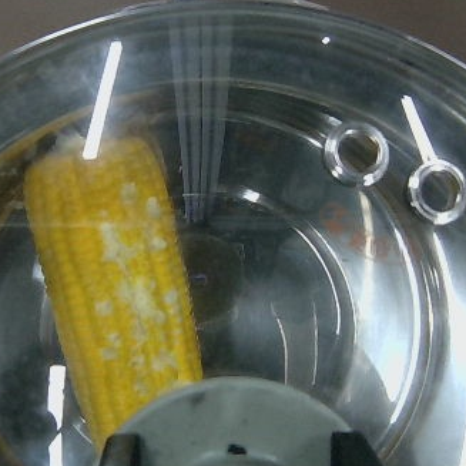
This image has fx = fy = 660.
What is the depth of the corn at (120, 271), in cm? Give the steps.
True span ≈ 5.0 cm
Edge pixels: (46, 291), (181, 256)
Apparent span = √((181 − 46)² + (291 − 256)²) = 139 px
Distance = focal length × true span ÷ apparent span = 660 × 5.0 ÷ 139 = 23.7 cm
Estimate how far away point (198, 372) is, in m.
0.25
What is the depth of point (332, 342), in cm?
27.9
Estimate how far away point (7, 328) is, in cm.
24.2
